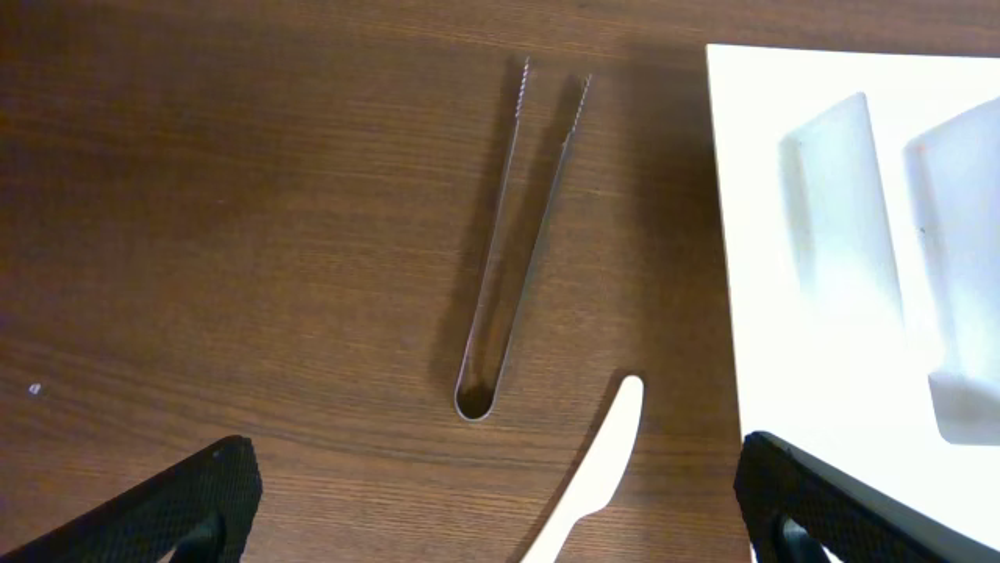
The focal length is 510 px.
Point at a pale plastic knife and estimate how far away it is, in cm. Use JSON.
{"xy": [591, 487], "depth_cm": 27.2}
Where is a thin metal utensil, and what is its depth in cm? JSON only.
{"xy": [474, 408], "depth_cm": 28.2}
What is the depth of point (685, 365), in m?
0.292
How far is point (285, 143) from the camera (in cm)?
32.0
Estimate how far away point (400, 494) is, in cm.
26.9
